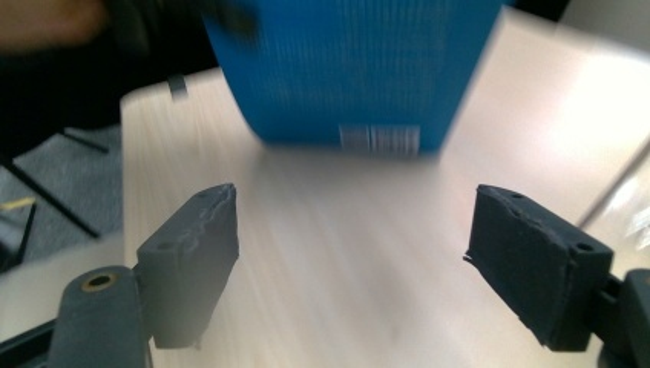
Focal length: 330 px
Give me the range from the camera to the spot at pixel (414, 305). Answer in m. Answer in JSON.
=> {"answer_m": 0.210}
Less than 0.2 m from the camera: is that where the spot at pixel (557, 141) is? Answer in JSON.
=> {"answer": false}
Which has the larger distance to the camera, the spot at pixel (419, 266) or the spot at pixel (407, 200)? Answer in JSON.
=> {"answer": "spot at pixel (407, 200)"}
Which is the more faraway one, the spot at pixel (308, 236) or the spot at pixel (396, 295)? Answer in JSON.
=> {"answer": "spot at pixel (308, 236)"}
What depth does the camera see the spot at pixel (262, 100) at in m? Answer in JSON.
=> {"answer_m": 0.280}
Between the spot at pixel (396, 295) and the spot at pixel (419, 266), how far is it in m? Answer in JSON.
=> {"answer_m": 0.028}
